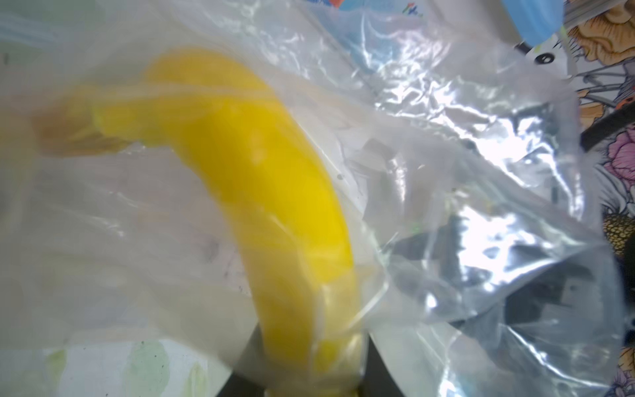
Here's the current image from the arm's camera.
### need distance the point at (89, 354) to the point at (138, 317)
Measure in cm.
3.2 cm.

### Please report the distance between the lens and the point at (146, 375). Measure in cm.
16.8 cm.

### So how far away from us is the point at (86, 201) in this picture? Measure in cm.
16.2 cm.

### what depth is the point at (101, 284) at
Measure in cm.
16.2 cm.

